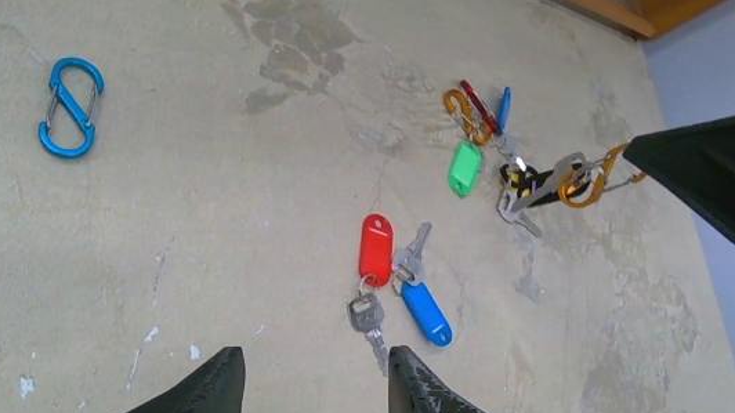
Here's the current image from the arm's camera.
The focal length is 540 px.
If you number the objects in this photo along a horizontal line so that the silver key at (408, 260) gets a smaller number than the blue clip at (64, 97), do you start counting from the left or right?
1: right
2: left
1
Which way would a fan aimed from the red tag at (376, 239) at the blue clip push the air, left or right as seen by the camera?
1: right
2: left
2
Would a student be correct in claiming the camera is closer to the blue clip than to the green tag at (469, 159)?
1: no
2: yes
2
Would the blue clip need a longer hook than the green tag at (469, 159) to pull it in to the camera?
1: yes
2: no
2
